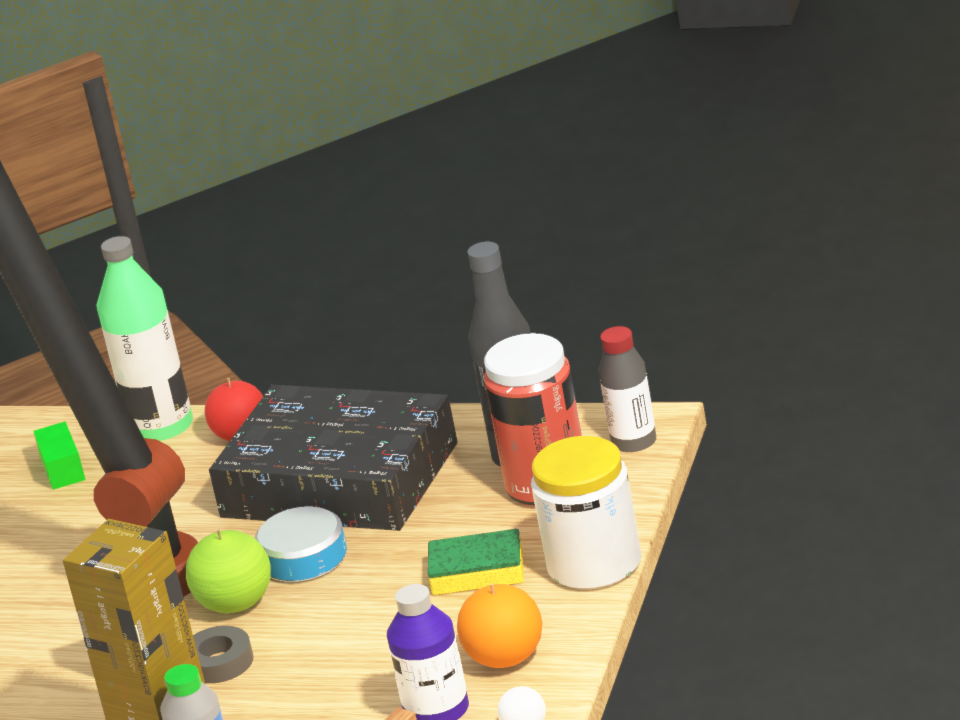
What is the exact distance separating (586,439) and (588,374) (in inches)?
83.77

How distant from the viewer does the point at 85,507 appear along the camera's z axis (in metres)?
3.524

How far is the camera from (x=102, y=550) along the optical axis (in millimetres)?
3055

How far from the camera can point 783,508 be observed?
4976 mm

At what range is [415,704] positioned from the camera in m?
3.101

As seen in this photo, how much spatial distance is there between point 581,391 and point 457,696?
2.253 meters

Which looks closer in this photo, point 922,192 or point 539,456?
point 539,456

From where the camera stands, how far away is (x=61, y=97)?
4615mm

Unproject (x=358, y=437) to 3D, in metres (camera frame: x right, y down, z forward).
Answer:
(-0.118, 0.076, 3.440)

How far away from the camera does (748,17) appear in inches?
248.16

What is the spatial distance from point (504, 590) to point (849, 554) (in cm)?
177.0

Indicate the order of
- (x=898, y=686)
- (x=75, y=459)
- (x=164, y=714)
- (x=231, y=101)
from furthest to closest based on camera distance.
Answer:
1. (x=231, y=101)
2. (x=898, y=686)
3. (x=75, y=459)
4. (x=164, y=714)

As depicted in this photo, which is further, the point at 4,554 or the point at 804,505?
the point at 804,505

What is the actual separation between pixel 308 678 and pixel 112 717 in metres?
0.187

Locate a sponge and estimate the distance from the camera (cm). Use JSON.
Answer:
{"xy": [475, 561], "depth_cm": 327.7}

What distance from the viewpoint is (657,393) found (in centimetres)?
529.7

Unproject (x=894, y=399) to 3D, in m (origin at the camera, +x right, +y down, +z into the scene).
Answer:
(0.608, 0.058, 5.173)

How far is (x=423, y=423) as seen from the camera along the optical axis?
3442mm
